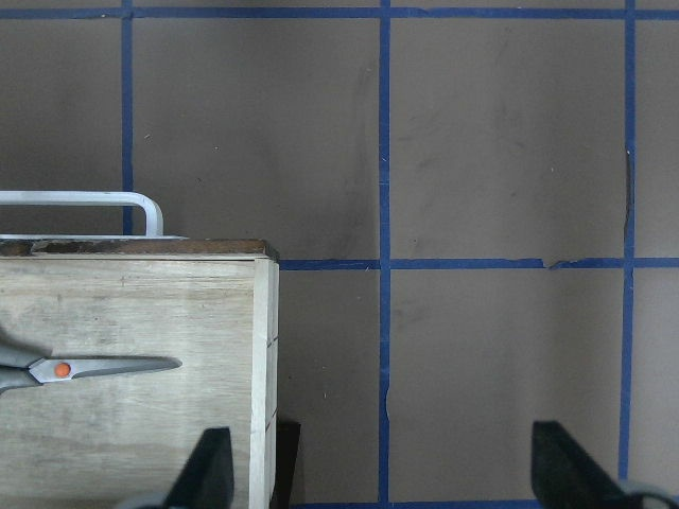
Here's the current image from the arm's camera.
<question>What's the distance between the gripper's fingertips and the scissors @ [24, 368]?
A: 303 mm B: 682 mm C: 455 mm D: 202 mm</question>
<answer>A</answer>
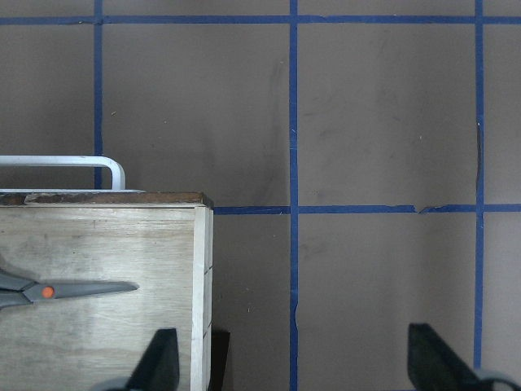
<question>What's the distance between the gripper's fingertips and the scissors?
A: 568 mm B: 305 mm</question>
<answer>B</answer>
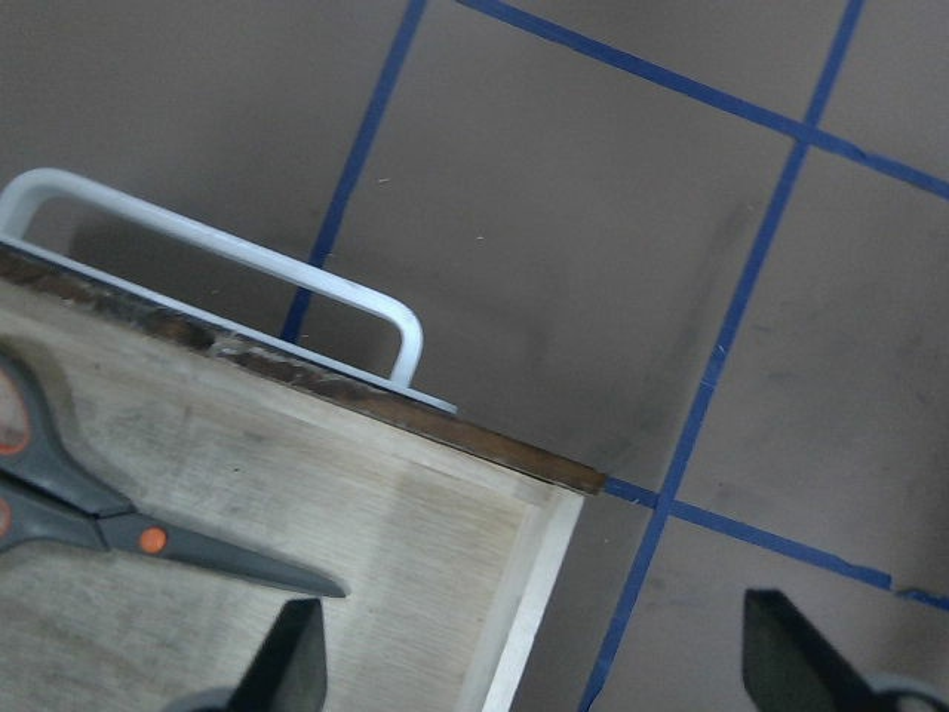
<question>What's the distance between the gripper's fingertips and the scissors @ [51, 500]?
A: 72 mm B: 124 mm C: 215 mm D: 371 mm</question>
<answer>C</answer>
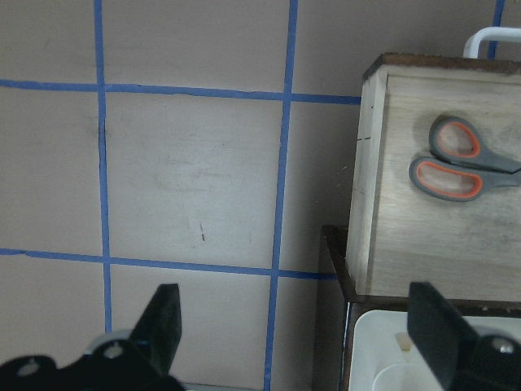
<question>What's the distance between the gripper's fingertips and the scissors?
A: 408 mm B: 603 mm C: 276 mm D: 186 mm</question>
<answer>C</answer>
